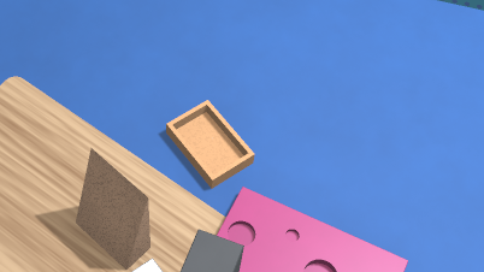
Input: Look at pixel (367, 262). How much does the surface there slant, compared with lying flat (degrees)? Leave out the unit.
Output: 0
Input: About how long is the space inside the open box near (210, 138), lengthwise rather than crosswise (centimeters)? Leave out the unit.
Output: 7
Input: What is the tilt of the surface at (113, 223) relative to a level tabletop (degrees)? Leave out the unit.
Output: 73
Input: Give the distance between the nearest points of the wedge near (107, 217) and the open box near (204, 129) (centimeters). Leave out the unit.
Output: 8
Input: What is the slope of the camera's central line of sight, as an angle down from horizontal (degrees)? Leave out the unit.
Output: 58
